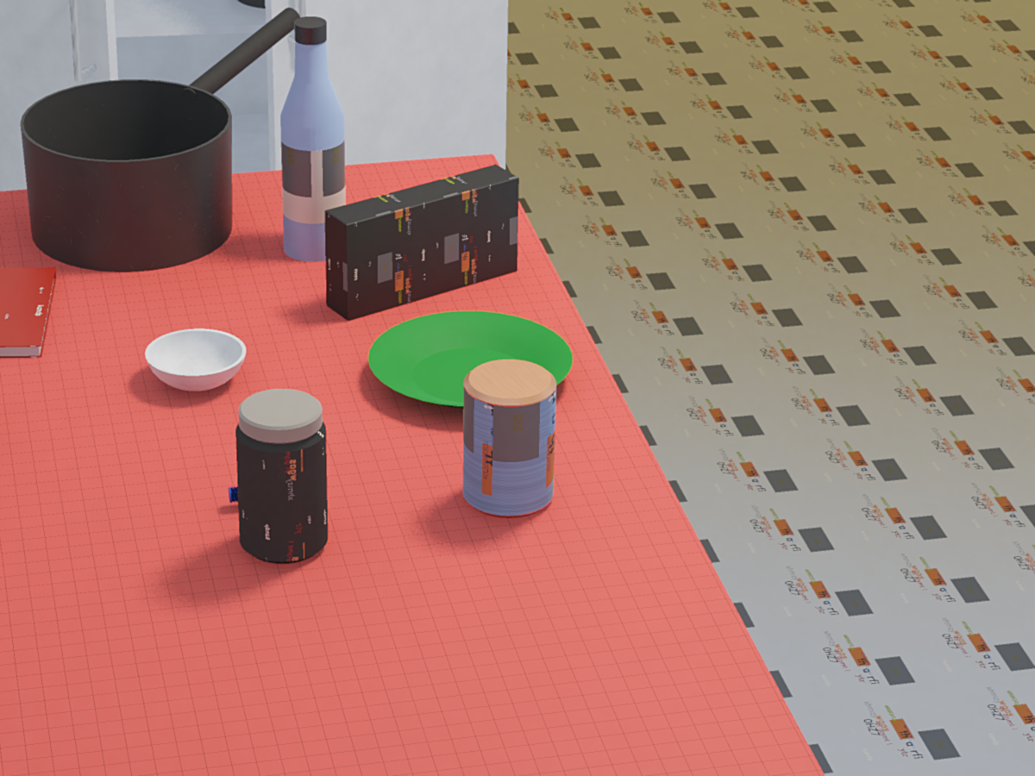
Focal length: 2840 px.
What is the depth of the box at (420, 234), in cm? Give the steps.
True size ≈ 10.5 cm
Endpoints: (408, 188), (436, 294)
Size in the image = √((436 − 408)² + (294 − 188)²) = 110 px
Depth = focal length × true size / size in the image = 2840 × 10.5 / 110 = 271.1 cm
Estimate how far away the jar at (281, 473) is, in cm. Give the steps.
True size ≈ 13.6 cm
Endpoints: (280, 389), (283, 563)
Size in the image = √((283 − 280)² + (563 − 389)²) = 174 px
Depth = focal length × true size / size in the image = 2840 × 13.6 / 174 = 222.0 cm
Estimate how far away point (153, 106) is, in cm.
280.1
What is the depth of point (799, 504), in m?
3.992
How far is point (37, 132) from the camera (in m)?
2.745
